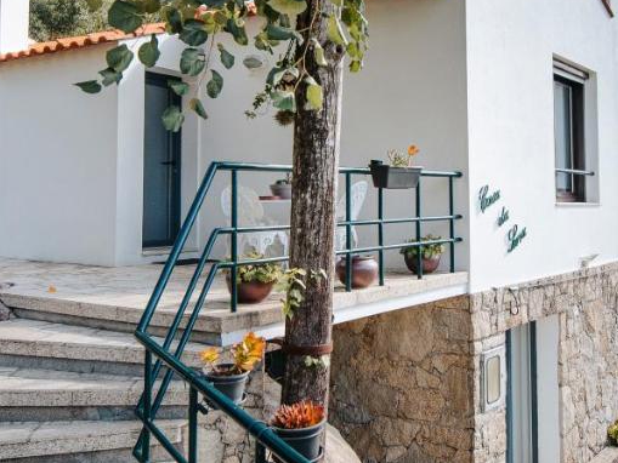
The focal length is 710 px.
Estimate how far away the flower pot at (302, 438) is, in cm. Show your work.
Opposite edges: (273, 427), (325, 427)
Actual span ≈ 27.4 cm
Apparent span = 325 - 273 = 52 px
Distance from the camera = focal length * actual span / apparent span = 710 * 27.4 / 52 = 374.1 cm
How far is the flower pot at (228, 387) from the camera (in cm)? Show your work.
Opposite edges: (205, 374), (246, 389)
Actual span ≈ 25.3 cm
Apparent span = sqrt((246 - 205)^2 + (389 - 374)^2) = 44 px
Distance from the camera = focal length * actual span / apparent span = 710 * 25.3 / 44 = 408.2 cm
